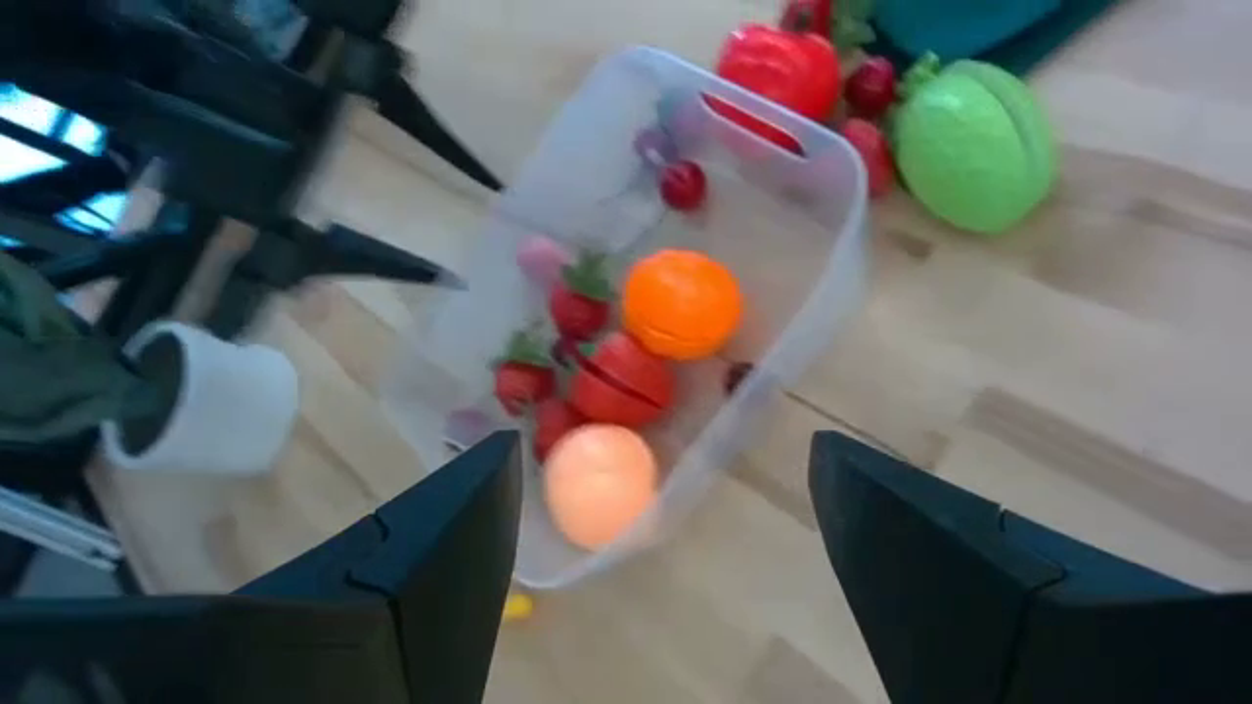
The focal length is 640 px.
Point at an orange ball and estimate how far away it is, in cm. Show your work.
Pixel: (679, 294)
Opposite edges: (623, 304), (742, 304)
Size in the image = 742 - 623 = 119 px
True size ≈ 5.1 cm
Distance from the camera = focal length · true size / size in the image = 640 · 5.1 / 119 = 27.4 cm
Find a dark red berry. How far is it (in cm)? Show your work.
Pixel: (685, 184)
Opposite edges: (682, 161), (682, 210)
Size in the image = 210 - 161 = 49 px
True size ≈ 2.4 cm
Distance from the camera = focal length · true size / size in the image = 640 · 2.4 / 49 = 31.3 cm
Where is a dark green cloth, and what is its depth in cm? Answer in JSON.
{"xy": [71, 388], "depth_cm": 34.5}
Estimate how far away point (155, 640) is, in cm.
3.4
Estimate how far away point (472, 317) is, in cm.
38.2
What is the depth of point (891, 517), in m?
0.082
